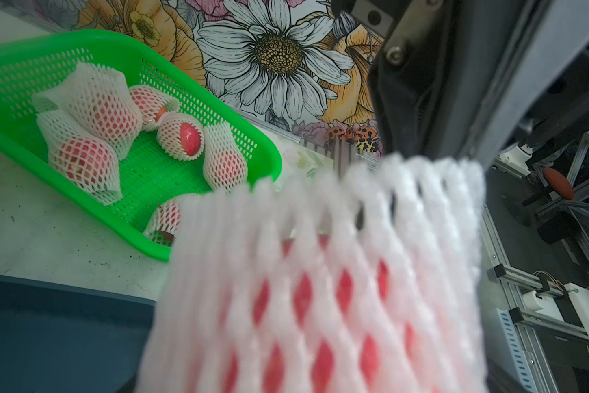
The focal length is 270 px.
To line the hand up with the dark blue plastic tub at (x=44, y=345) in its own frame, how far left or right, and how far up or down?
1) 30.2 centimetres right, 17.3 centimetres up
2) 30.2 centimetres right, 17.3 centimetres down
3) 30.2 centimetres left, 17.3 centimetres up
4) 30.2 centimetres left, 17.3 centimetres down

4) 30.2 centimetres left, 17.3 centimetres down

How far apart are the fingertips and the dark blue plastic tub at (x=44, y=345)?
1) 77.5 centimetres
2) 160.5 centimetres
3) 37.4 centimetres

3) 37.4 centimetres

